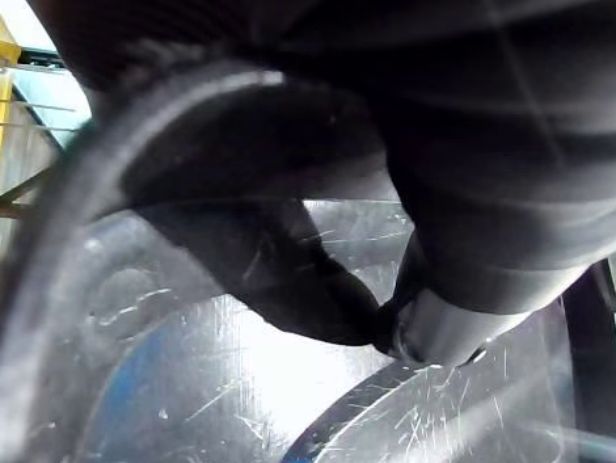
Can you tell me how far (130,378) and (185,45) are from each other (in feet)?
0.20

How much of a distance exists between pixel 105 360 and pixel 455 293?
2.51 inches

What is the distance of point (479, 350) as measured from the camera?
8.7 centimetres

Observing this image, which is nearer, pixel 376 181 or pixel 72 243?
pixel 72 243

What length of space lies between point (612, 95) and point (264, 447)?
0.09m

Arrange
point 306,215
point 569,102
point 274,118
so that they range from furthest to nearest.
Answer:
1. point 306,215
2. point 274,118
3. point 569,102

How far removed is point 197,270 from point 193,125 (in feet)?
0.10

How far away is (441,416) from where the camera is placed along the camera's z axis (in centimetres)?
11.9

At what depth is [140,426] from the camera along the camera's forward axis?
7.3cm

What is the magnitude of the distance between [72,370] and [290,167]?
5.2 centimetres

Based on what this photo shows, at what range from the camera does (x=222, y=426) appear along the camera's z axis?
8.3 cm

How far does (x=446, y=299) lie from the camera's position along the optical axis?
72 millimetres

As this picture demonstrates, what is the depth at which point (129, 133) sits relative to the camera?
6.2cm

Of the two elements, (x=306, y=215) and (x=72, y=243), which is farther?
(x=306, y=215)

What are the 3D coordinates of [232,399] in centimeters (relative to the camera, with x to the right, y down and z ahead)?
(-1.7, 3.7, 8.4)

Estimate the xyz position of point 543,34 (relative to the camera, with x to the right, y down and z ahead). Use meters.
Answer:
(0.025, -0.021, 0.045)

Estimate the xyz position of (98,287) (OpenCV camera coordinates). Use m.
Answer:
(-0.037, 0.010, 0.068)

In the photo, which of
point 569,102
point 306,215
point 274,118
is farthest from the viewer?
point 306,215

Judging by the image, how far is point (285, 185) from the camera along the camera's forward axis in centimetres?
8.5

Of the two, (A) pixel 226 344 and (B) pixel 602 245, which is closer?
(B) pixel 602 245

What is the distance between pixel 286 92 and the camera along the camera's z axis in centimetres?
6.6

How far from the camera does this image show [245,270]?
8.8 centimetres

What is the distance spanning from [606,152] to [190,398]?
0.267 feet
